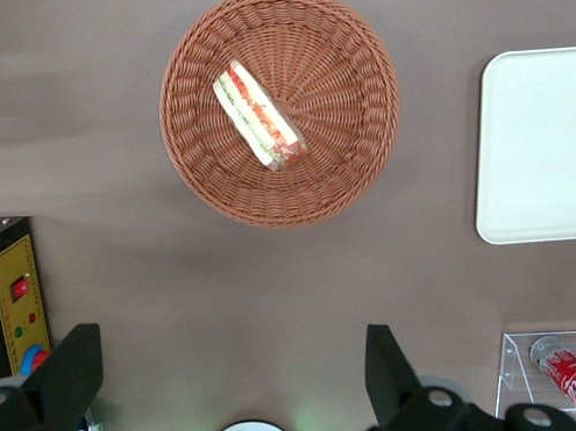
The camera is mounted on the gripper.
sandwich position in the image ... (258,117)
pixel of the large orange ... can't see any large orange
